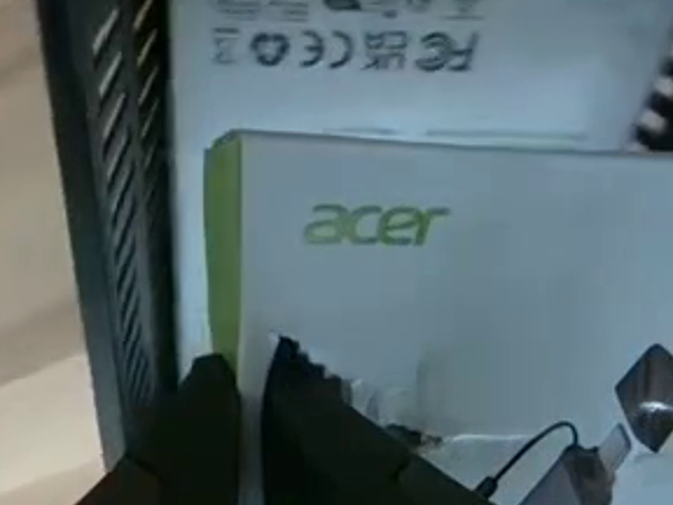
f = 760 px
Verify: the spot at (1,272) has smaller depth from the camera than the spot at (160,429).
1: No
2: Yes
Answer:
1
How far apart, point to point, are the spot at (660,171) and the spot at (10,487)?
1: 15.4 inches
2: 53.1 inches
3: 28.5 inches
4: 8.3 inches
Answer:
4
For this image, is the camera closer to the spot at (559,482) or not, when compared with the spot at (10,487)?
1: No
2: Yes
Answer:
2
